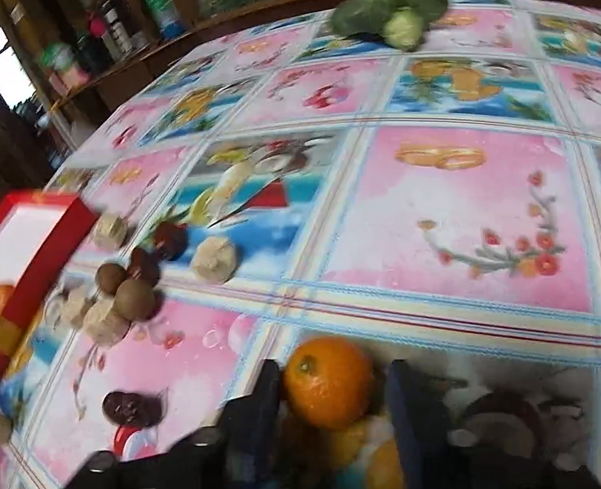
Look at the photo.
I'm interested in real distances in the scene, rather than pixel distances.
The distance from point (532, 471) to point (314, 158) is 0.21 m.
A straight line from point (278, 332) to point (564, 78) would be 0.32 m long.
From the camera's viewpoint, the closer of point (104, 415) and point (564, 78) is point (104, 415).
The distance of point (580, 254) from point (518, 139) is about 0.10 m.
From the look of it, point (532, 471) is 0.06 m from the camera.
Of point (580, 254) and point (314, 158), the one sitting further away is point (314, 158).
